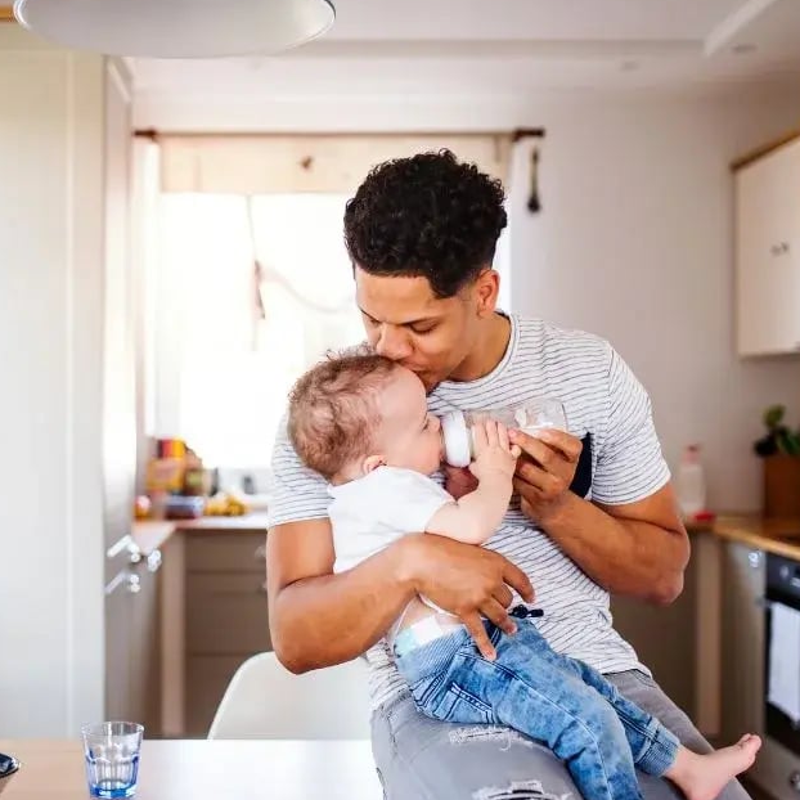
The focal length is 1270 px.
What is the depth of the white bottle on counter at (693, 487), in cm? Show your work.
Edge pixels: (688, 445), (694, 519)
Real span ≈ 28.3 cm
Span in pixels = √((694 − 688)² + (519 − 445)²) = 74 px
Depth = focal length × real span ÷ span in pixels = 1270 × 28.3 ÷ 74 = 485.7 cm
